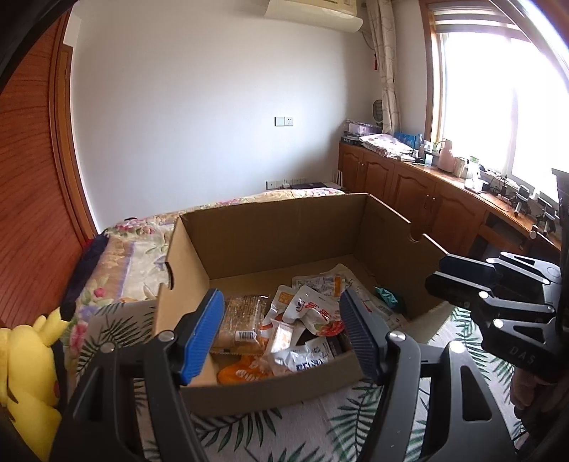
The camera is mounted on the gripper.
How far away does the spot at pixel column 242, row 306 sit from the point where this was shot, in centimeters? Roughly 26 centimeters.
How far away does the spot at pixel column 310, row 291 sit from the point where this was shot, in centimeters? Roughly 29 centimeters.
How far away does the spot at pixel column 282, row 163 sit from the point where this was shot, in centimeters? Roughly 194 centimeters.
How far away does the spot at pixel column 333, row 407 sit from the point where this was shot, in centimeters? Roughly 17 centimeters.
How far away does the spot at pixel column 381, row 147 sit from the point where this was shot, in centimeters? Roughly 144 centimeters.
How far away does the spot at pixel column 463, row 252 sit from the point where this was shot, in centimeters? Roughly 96 centimeters.
